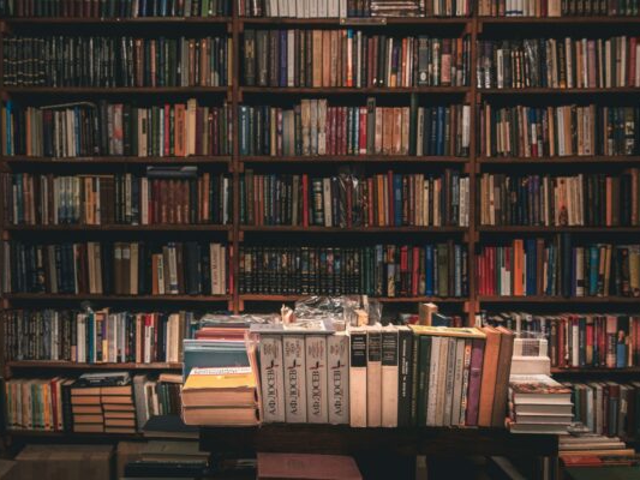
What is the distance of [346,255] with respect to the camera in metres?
2.69

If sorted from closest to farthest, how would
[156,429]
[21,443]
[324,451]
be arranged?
[324,451] < [156,429] < [21,443]

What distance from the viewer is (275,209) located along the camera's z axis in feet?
8.86

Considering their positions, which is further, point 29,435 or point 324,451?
point 29,435

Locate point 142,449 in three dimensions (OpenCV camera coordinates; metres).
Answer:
(-0.81, 0.95, 2.63)

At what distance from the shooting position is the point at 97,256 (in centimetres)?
274

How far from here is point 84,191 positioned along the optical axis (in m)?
2.74

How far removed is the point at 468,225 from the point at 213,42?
4.78ft

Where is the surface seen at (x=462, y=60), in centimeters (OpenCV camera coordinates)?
(66, -83, 265)

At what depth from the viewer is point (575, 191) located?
2651mm

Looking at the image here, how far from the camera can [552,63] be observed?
2.63 m

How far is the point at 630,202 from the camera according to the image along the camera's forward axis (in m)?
2.63

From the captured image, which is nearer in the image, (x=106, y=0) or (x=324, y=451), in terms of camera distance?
(x=324, y=451)

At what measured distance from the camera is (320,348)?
141cm

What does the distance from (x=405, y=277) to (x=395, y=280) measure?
0.05 metres

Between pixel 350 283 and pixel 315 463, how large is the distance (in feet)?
4.46

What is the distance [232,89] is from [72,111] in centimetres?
77

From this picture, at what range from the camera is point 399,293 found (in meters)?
2.70

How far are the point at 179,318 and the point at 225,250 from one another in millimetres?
387

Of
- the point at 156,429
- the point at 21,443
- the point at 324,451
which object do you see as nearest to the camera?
the point at 324,451

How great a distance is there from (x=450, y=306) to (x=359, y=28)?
4.73 ft

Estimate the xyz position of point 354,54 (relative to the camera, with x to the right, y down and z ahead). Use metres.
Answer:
(0.16, -0.86, 2.66)

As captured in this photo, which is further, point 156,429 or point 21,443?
point 21,443
